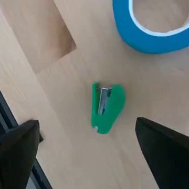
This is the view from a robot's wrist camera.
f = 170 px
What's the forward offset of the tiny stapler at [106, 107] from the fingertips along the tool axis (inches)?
I'd say 0.9 in.
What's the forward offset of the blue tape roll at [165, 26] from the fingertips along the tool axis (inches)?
I'd say 1.3 in.
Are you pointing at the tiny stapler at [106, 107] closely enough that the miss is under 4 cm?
Yes
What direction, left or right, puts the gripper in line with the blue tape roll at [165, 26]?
Right for the blue tape roll at [165, 26].
